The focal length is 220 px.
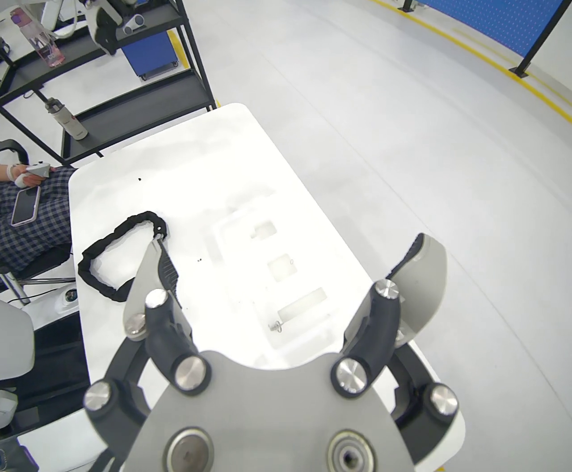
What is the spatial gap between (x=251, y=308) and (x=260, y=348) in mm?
75

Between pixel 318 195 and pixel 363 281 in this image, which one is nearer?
pixel 363 281

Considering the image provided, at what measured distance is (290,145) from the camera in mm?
1369

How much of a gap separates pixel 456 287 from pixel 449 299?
0.071m

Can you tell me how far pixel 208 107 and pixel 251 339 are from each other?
129.1cm

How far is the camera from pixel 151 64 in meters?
1.715

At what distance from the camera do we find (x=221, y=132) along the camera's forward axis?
0.630 meters

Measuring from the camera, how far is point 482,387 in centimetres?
78.9

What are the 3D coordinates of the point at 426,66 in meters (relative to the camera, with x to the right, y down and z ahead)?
(1.244, -1.372, 1.681)

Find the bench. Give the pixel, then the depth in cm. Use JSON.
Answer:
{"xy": [133, 187], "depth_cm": 57.1}

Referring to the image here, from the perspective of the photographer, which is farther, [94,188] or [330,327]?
[94,188]

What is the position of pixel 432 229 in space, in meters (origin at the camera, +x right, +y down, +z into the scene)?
(0.801, 0.007, 1.091)

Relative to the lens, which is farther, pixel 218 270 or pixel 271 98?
pixel 271 98

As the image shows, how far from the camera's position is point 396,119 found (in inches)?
56.20

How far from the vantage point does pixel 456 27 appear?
1970 millimetres

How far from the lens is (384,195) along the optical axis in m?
1.186

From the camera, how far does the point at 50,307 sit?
700 mm

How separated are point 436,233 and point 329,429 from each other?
130.9cm
